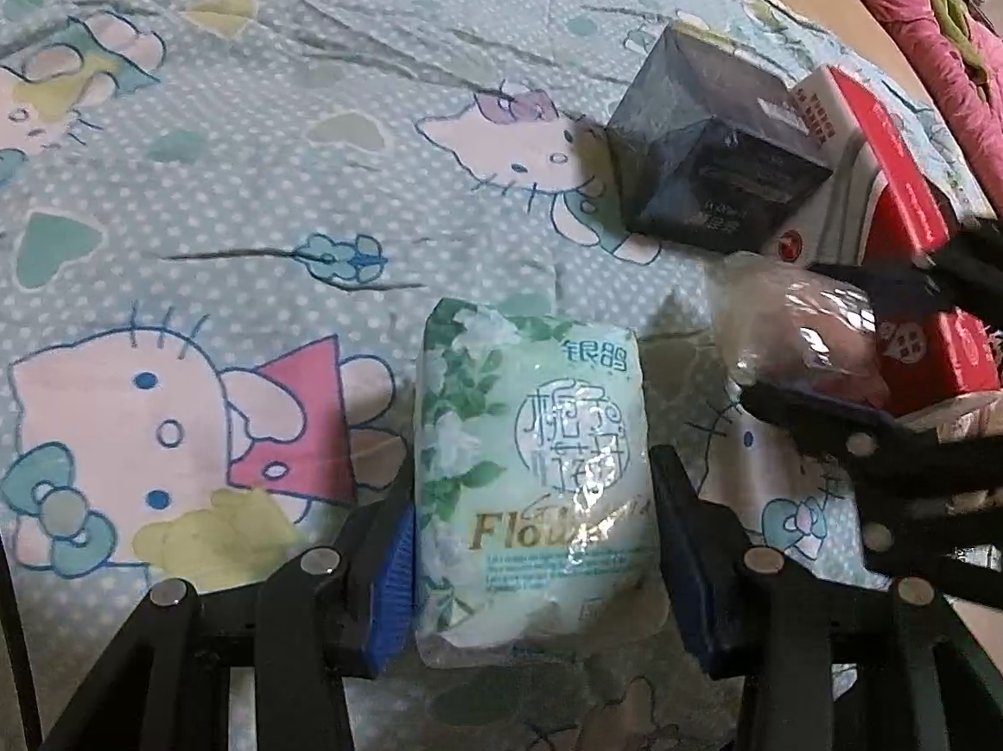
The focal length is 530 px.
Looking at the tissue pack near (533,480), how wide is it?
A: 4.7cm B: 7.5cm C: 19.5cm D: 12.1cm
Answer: A
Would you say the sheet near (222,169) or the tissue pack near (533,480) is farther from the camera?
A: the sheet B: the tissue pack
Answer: A
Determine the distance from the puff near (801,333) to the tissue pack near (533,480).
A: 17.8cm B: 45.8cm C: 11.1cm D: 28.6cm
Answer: C
